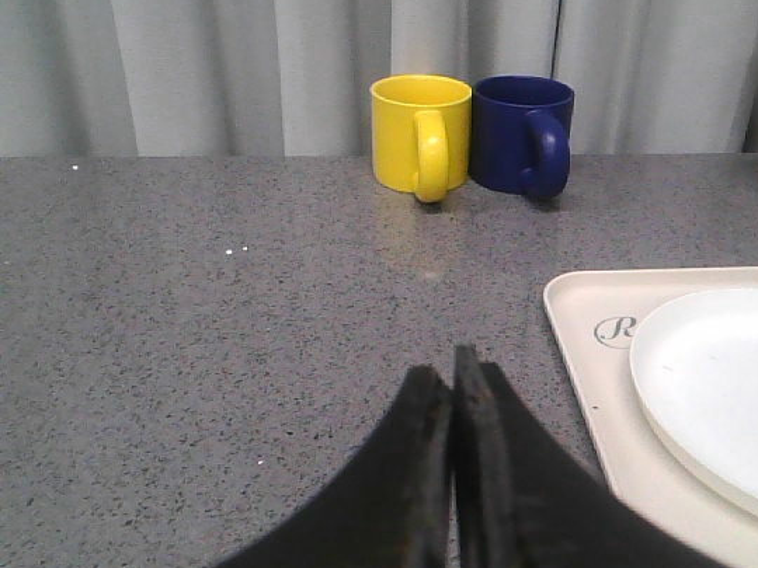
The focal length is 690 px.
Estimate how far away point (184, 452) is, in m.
0.34
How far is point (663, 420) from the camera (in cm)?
36.3
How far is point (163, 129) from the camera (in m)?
0.65
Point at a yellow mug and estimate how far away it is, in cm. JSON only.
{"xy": [419, 110], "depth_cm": 55.8}
